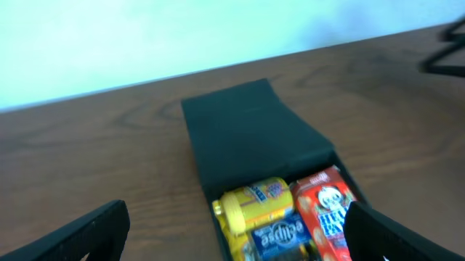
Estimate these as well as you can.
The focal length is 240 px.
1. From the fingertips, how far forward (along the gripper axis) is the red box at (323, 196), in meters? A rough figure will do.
0.17 meters
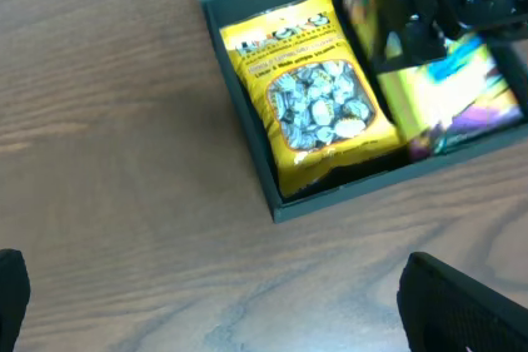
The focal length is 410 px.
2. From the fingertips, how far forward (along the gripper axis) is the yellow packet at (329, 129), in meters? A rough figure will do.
0.23 meters
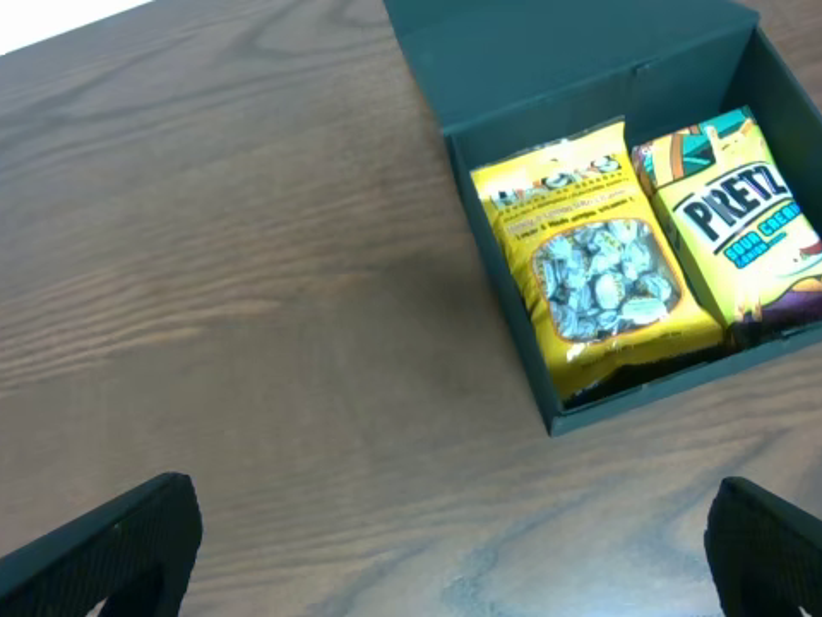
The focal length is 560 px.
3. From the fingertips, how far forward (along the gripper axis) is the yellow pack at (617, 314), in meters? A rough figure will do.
0.23 meters
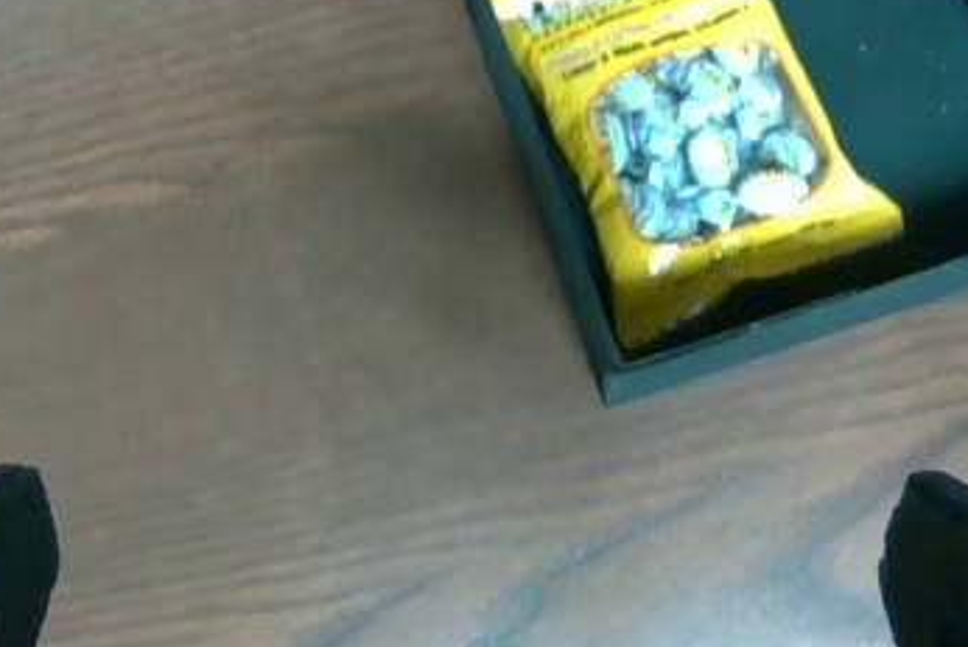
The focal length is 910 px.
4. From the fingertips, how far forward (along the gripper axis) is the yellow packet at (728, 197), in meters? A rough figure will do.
0.23 meters
